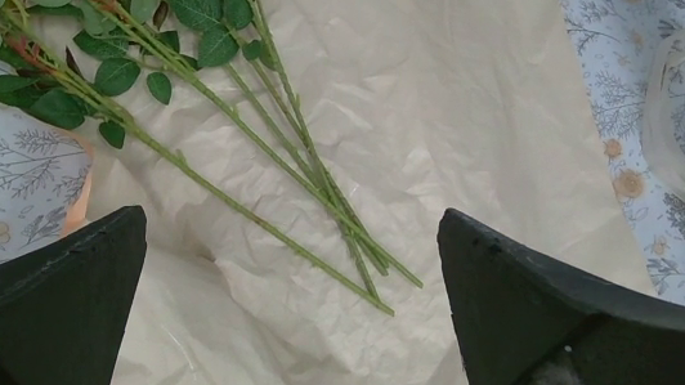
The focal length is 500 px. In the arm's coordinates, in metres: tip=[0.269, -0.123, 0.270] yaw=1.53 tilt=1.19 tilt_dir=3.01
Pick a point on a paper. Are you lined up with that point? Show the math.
Paper: at (431, 66)
Where the gripper would land if lowered vertically: (220, 275)
Offset right in the image ≈ 0.194 m
Offset up in the image ≈ 0.204 m
Image right, in the arm's axes = (cos(yaw), sin(yaw)) = (cos(1.53), sin(1.53)) = (0.041, 0.999)
Image up, in the arm's axes = (-sin(yaw), cos(yaw)) = (-0.999, 0.041)
Move = offset right × image right + offset up × image up = 0.194 × (0.041, 0.999) + 0.204 × (-0.999, 0.041) = (-0.196, 0.202) m
New position = tip + move = (0.269, -0.123) + (-0.196, 0.202) = (0.073, 0.079) m
Length of the move = √((-0.196)² + 0.202²) = 0.281 m
Lined up (within 0.02 m)? 0.281 ≥ 0.02, so no
